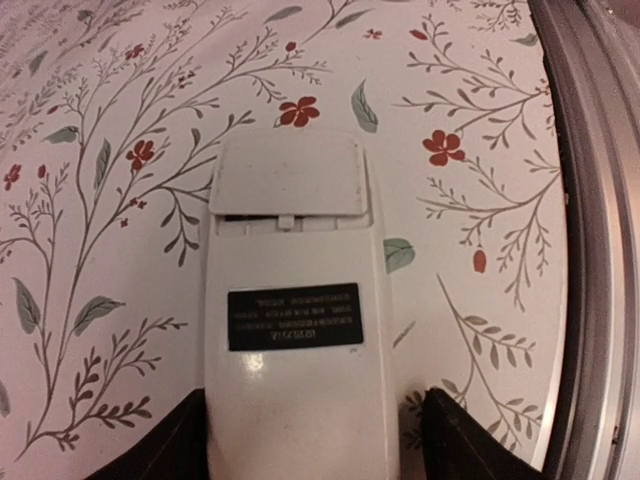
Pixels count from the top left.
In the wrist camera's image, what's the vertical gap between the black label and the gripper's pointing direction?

up 28 millimeters

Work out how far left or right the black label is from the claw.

left 4 millimeters

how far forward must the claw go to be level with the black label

10 millimeters

